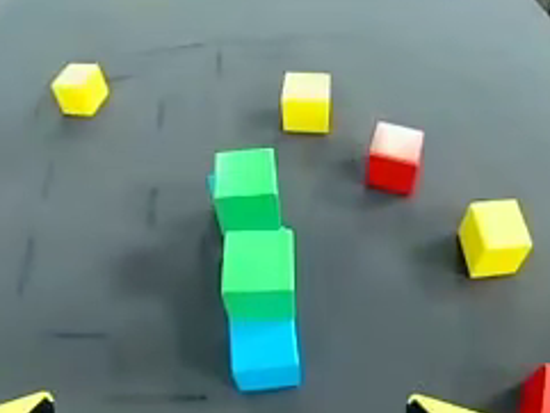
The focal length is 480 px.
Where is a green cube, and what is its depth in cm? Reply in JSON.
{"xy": [259, 268], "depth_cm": 19.8}
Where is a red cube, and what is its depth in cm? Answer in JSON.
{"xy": [395, 149], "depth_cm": 26.2}
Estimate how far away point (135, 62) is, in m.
0.405
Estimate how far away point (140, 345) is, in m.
0.249
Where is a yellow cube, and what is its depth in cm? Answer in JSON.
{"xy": [491, 233], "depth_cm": 22.1}
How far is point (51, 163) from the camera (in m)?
0.344
